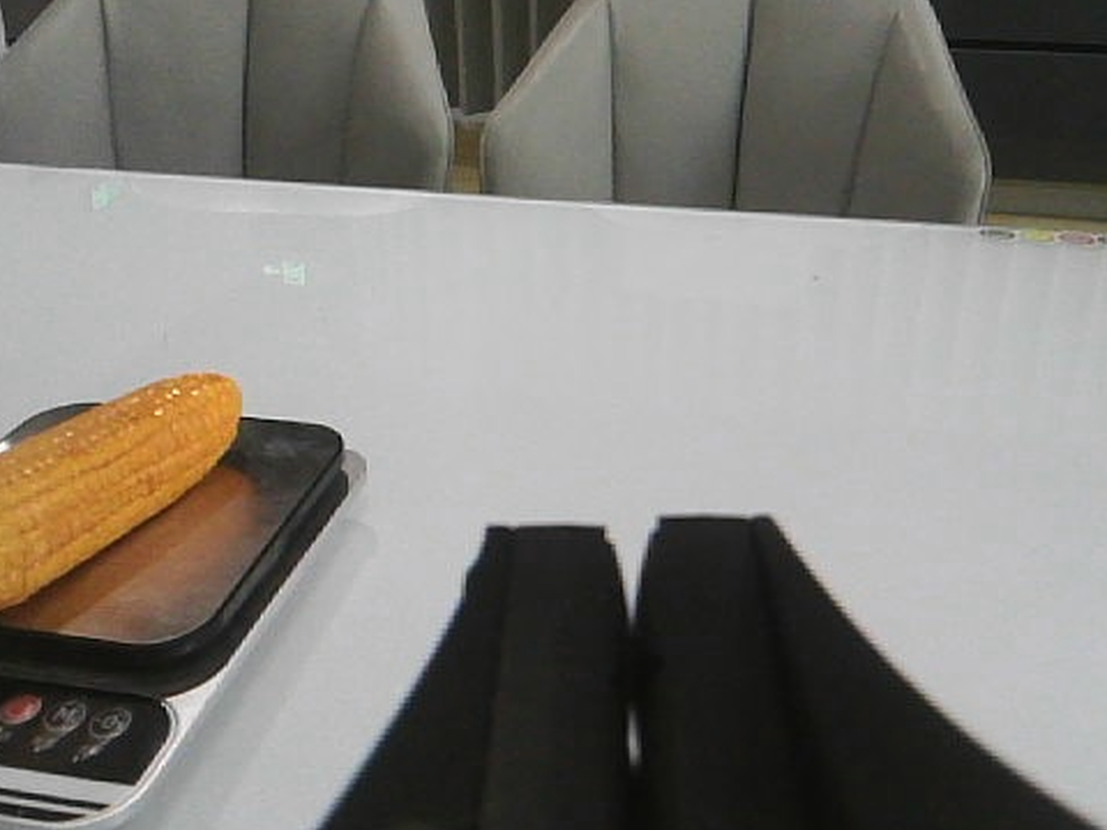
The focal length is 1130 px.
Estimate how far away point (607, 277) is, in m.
0.762
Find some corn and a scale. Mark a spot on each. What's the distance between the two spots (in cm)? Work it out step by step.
Corn: at (35, 508), depth ≈ 36.1 cm
Scale: at (28, 720), depth ≈ 33.9 cm
Difference in the image plane ≈ 5.9 cm
Depth difference = 36.1 - 33.9 = 2.2 cm
Distance = sqrt(difference in the image plane^2 + depth difference^2) = sqrt(5.9^2 + 2.2^2) = 6.3 cm
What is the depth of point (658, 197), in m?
1.203
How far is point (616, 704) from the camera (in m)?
0.085
